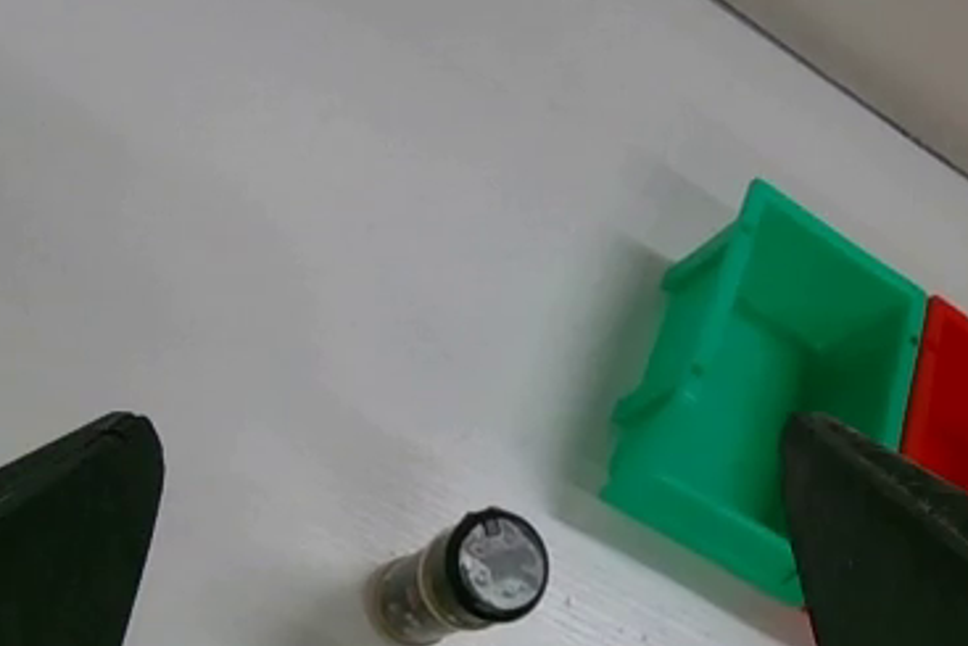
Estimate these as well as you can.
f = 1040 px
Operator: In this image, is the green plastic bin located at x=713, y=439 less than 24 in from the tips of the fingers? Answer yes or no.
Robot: yes
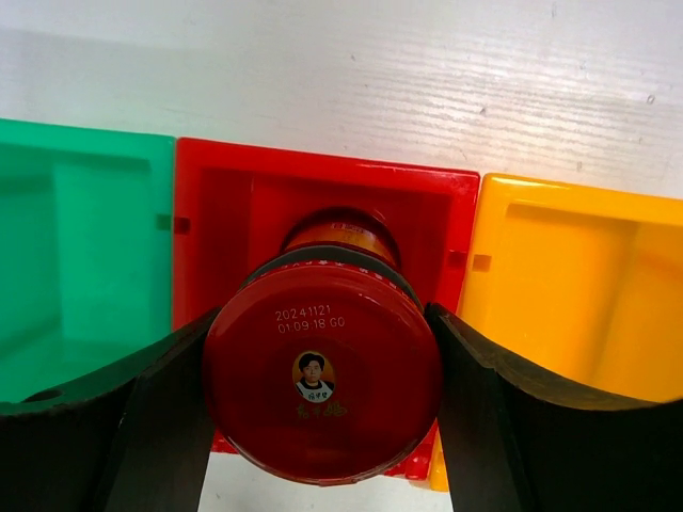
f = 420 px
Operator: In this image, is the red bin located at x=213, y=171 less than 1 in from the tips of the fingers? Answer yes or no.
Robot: no
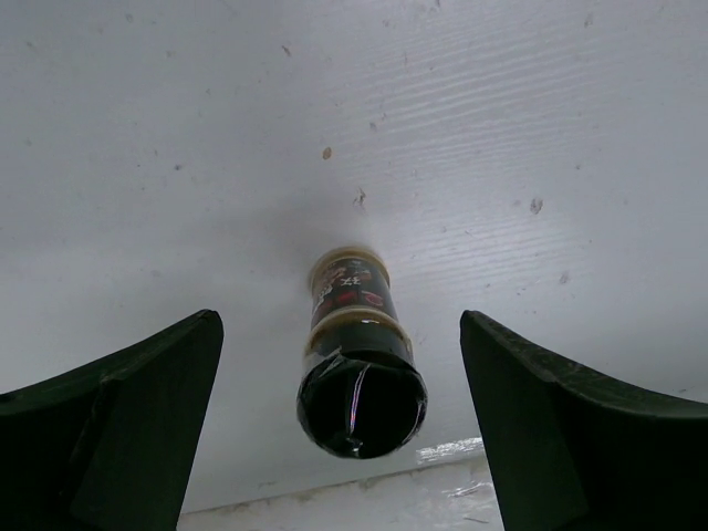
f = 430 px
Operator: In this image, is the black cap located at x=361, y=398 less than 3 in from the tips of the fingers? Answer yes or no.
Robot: yes
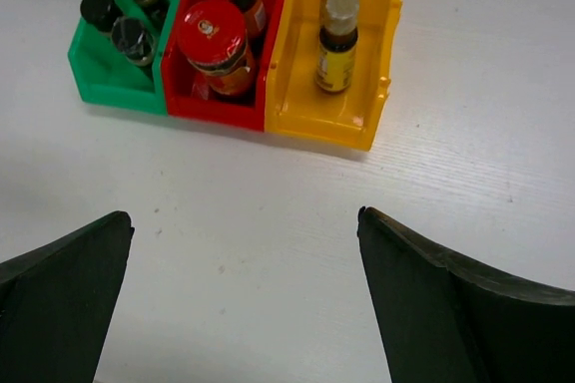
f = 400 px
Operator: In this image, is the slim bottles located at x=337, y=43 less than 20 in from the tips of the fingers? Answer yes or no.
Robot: yes
